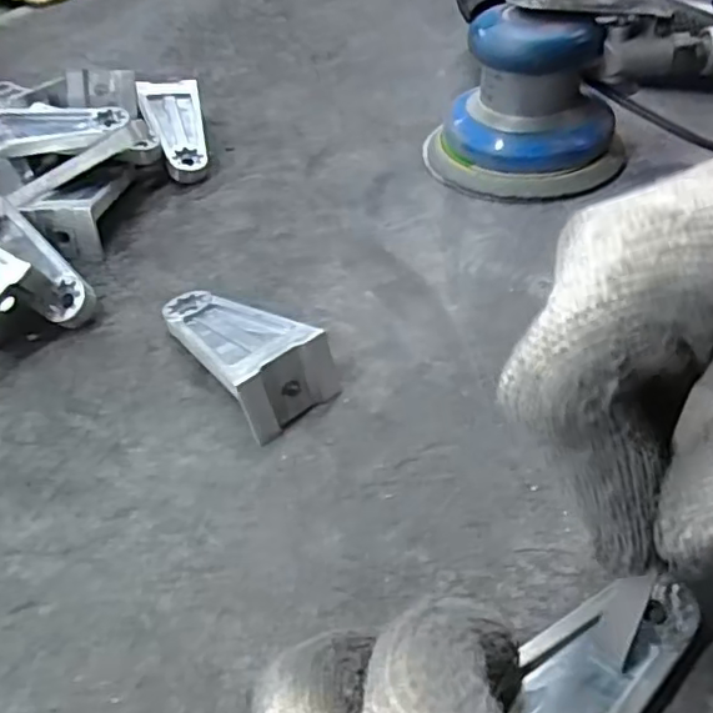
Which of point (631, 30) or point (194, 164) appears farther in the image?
point (194, 164)

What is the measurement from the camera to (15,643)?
243 mm

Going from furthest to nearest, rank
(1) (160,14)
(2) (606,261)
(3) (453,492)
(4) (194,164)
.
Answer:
(1) (160,14) → (4) (194,164) → (3) (453,492) → (2) (606,261)

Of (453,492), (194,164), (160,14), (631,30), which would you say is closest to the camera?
(453,492)

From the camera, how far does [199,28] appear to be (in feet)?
2.231

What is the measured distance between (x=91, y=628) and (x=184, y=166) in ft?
0.984

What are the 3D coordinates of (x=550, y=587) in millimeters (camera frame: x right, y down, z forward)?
(63, 75, 242)

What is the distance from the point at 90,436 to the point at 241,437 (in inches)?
2.59

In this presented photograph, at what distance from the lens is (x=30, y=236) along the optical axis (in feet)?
1.226

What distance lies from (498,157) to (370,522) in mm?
238

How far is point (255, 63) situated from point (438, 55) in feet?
0.509

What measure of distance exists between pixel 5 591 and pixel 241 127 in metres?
0.355

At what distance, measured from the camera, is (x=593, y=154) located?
41.1cm

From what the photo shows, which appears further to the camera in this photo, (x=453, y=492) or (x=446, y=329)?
(x=446, y=329)

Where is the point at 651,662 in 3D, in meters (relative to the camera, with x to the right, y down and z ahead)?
(0.084, 0.087, 0.212)

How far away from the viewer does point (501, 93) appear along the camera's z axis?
407mm

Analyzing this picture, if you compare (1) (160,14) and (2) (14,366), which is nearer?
(2) (14,366)

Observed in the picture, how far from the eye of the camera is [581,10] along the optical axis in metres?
0.383

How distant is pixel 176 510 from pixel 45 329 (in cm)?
14.0

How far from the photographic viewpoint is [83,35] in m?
0.678

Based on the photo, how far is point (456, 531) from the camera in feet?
0.853

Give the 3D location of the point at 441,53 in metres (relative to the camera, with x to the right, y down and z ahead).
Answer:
(0.069, -0.247, 0.582)

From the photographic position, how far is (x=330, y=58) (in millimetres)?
600
